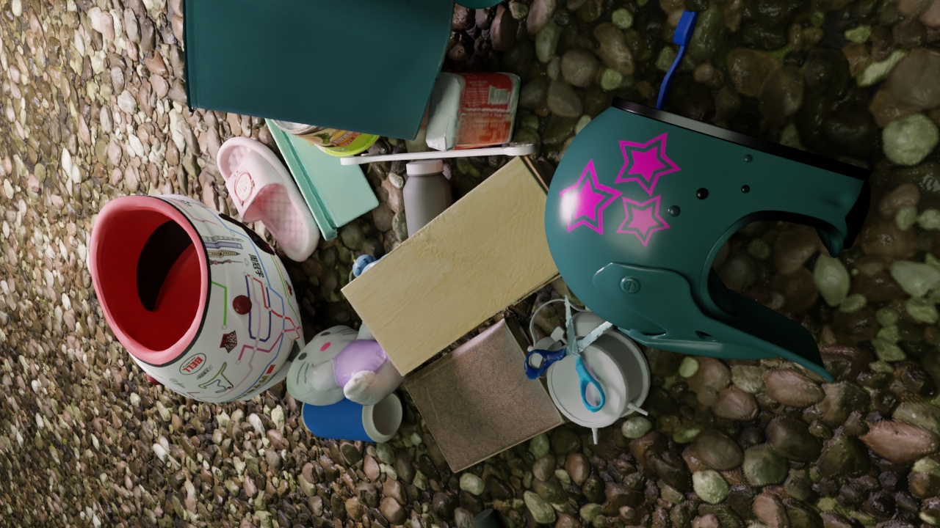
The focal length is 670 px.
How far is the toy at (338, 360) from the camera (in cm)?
91.5
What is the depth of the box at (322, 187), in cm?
92.4
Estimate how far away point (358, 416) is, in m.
0.95
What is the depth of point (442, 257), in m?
0.69
